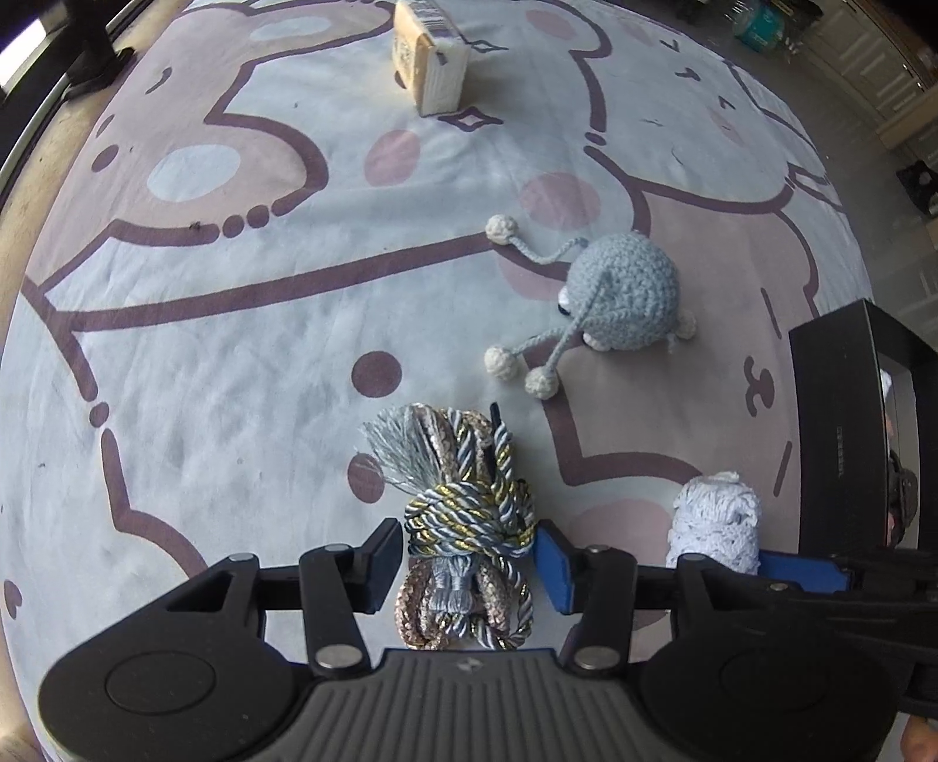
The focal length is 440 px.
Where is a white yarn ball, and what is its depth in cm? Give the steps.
Position in the image: (499, 361)
Edge pixels: (486, 351), (514, 376)
Apparent size = √((514 - 486)² + (376 - 351)²) = 38 px
Physical size ≈ 1.6 cm
Distance = focal length × physical size / apparent size = 440 × 1.6 / 38 = 18.5 cm
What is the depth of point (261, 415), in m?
0.171
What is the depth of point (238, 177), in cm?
18.3
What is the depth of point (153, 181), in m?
0.176
